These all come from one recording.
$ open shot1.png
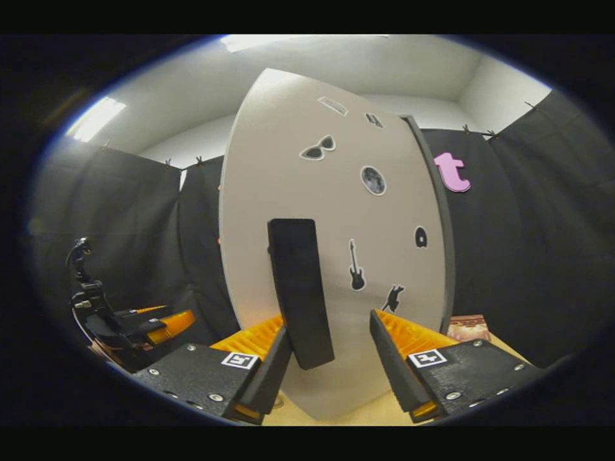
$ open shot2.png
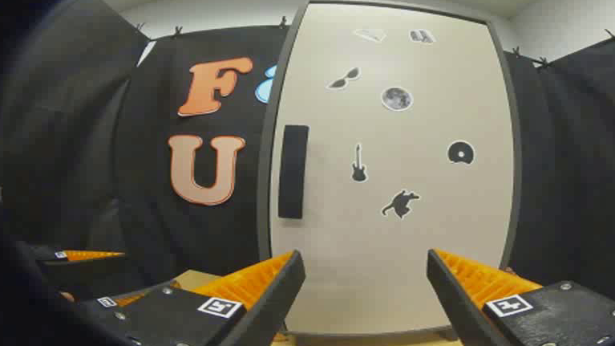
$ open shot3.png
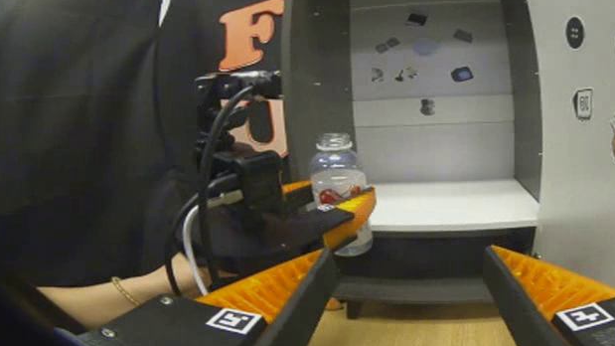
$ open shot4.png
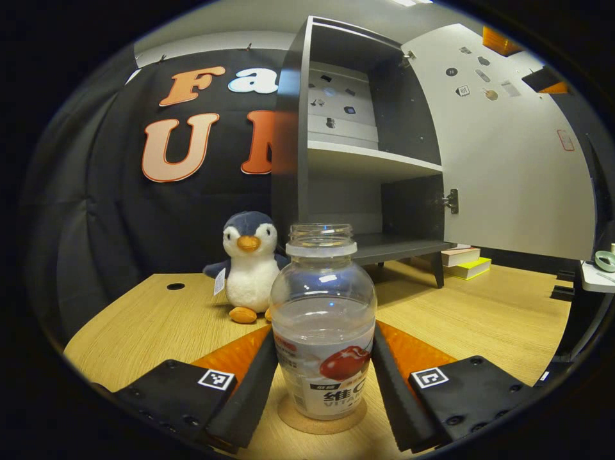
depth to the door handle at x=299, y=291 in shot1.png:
12.6 cm.
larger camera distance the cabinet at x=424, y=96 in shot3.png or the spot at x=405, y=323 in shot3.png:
The cabinet at x=424, y=96 in shot3.png.
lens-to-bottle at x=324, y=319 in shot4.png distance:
9.5 cm.
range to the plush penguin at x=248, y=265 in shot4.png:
36.2 cm.
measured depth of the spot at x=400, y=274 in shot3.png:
66.6 cm.
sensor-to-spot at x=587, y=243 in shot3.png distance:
22.0 cm.
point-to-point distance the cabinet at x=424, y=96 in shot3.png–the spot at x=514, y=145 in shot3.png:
27.0 cm.
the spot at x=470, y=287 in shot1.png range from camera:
68.7 cm.
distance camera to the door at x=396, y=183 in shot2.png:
33.3 cm.
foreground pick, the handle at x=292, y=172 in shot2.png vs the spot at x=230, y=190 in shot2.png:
The handle at x=292, y=172 in shot2.png.
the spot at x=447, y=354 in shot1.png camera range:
5.4 cm.
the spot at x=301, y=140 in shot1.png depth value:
18.1 cm.
